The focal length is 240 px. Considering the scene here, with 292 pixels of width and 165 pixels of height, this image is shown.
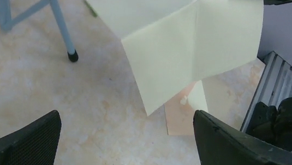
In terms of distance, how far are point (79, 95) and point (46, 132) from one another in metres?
0.338

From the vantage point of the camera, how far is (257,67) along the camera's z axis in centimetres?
69.6

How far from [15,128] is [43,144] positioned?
31.5cm

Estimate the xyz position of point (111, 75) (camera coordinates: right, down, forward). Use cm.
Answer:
(-7.5, -1.6, 49.4)

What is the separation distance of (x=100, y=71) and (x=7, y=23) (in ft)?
0.631

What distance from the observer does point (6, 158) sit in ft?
0.254

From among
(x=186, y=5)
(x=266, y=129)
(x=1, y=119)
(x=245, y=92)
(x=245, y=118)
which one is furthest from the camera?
(x=245, y=92)

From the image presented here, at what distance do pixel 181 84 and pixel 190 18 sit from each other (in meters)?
0.065

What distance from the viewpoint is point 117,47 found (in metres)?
0.532

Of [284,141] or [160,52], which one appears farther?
[284,141]

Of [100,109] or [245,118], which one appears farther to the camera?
[245,118]

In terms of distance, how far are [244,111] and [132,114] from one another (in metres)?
0.298

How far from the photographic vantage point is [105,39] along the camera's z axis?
20.82 inches

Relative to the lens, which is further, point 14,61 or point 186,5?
point 14,61

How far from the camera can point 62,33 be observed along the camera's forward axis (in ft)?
1.312

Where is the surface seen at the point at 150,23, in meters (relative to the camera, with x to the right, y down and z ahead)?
(0.003, -0.045, 0.180)

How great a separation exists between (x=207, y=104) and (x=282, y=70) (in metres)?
0.324

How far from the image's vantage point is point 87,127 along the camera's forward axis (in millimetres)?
424

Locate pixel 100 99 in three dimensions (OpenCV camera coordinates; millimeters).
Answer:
(-91, 32, 459)

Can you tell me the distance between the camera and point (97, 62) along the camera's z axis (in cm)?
49.4

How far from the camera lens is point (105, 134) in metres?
0.432

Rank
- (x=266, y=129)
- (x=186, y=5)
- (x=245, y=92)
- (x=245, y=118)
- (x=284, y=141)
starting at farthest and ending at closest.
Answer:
(x=245, y=92) > (x=245, y=118) > (x=266, y=129) > (x=284, y=141) > (x=186, y=5)

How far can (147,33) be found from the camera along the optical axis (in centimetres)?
18.2
